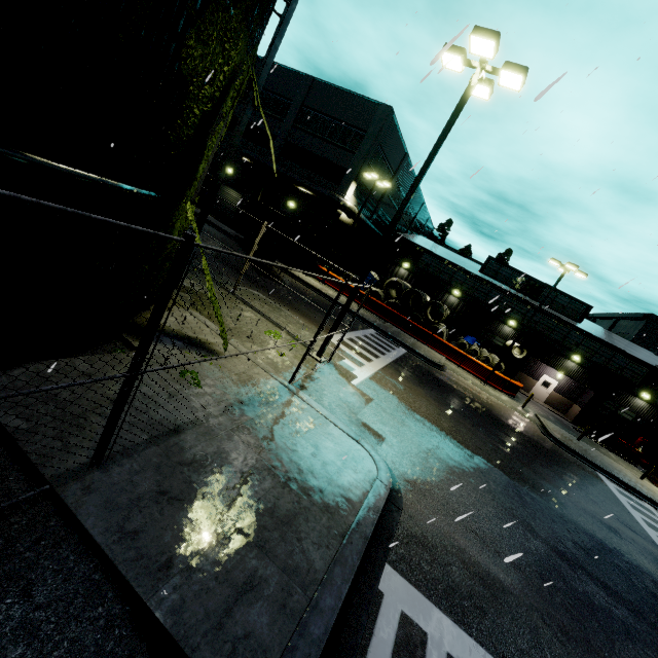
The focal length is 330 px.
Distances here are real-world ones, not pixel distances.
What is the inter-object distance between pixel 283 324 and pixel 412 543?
29.3 ft

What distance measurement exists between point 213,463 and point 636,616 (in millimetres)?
10041

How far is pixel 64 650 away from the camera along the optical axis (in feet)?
8.68

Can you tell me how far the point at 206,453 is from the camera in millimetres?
4945

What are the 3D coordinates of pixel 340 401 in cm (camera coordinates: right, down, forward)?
(34, 206, 937)

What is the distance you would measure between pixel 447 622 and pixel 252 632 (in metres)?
3.18

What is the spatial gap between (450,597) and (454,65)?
12.9 meters

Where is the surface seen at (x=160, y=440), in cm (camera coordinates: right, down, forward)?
(-242, 161, 474)

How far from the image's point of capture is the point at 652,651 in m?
6.55

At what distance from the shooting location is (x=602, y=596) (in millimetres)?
7406

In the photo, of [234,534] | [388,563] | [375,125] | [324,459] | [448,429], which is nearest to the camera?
[234,534]

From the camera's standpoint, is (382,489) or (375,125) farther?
(375,125)

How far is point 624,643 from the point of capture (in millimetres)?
6344

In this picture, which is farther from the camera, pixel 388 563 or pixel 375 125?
pixel 375 125

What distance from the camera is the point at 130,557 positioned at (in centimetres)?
326

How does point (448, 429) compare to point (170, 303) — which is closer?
point (170, 303)

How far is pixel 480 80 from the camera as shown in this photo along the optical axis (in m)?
9.73

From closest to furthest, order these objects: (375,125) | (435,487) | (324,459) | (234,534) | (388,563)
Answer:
1. (234,534)
2. (388,563)
3. (324,459)
4. (435,487)
5. (375,125)

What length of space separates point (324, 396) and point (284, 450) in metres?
3.29

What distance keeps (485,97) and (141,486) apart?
13177 mm

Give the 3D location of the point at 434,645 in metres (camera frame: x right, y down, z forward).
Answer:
(1.39, 4.18, 4.35)

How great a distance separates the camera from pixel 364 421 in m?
9.30

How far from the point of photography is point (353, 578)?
14.1 ft
